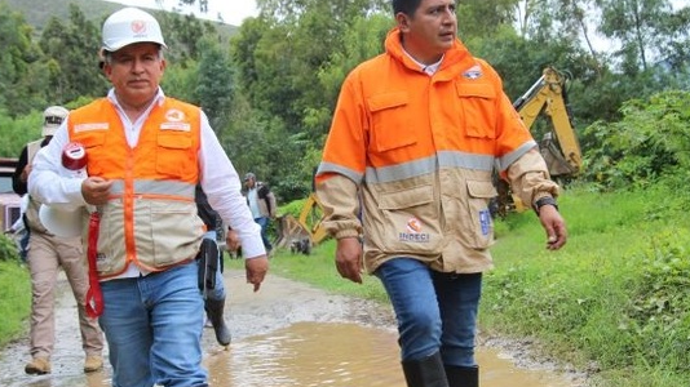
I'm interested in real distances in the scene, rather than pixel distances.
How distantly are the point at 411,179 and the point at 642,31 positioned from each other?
2335 cm

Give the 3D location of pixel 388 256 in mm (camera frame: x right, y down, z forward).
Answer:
(170, 246, 3407)

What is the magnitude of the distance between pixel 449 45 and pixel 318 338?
4.35 meters

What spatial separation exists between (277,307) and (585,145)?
1732 centimetres

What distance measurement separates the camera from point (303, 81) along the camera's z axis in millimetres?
44649

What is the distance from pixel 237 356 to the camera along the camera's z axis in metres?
6.76

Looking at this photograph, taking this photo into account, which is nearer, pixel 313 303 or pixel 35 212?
pixel 35 212

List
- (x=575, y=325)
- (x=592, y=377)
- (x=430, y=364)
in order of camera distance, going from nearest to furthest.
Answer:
(x=430, y=364) < (x=592, y=377) < (x=575, y=325)

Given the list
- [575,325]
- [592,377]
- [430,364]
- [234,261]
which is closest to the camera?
[430,364]

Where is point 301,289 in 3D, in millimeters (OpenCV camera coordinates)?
(-567, 1261, 11354)

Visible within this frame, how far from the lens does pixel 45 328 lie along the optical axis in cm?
619

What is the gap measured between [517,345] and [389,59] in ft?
10.8

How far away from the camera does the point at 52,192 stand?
3.50m

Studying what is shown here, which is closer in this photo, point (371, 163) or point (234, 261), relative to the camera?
point (371, 163)

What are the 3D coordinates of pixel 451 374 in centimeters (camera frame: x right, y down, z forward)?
(44, 75, 360)

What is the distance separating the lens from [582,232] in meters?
12.2

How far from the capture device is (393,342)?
696cm

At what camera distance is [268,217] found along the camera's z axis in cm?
1824

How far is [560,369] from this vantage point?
537 centimetres

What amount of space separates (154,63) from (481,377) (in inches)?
117

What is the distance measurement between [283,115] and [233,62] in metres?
4.18

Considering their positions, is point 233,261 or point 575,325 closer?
point 575,325

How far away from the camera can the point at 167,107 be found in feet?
11.8
